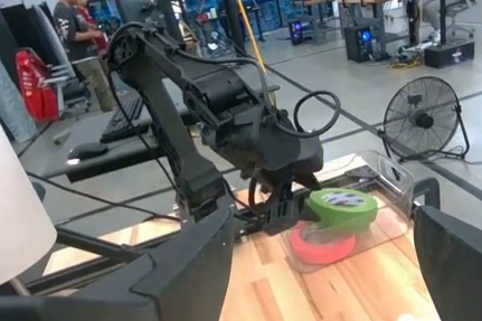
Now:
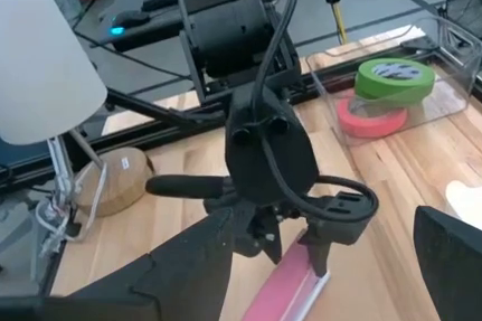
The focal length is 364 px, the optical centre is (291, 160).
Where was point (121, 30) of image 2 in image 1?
[76, 162]
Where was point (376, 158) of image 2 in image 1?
[329, 286]
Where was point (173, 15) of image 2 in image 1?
[131, 147]
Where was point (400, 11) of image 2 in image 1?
[345, 132]
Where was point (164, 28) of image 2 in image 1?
[120, 159]
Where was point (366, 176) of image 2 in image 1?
[321, 307]
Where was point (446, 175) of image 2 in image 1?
[398, 303]
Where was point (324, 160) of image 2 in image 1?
[280, 293]
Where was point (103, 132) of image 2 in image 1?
[44, 272]
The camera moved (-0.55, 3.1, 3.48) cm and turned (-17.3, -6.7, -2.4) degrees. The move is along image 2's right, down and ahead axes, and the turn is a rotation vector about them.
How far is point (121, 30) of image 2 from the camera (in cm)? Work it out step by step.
Match in image 1: (76, 162)
Lens distortion: small
With the camera's turn undone = (76, 162) rotated by (17.3, 6.7, 2.4) degrees = (124, 44)
Disparity in y = 44 - 30 = 14 px
Pixels from centre = 44 - 160 = -116 px
Depth = (focal length * move down - pixels from centre * move ahead) / disparity = (364 * 3.1 - (-116) * 3.48) / 14 = (1128.4 - (-403.68)) / 14 = 1532.08 / 14 = 109.4 cm
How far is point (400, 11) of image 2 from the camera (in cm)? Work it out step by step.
Match in image 1: (345, 132)
Lens distortion: small
With the camera's turn undone = (345, 132) rotated by (17.3, 6.7, 2.4) degrees = (399, 16)
Disparity in y = 16 - 11 = 5 px, too small to triangulate
Estimated depth ≈ 289.2 cm
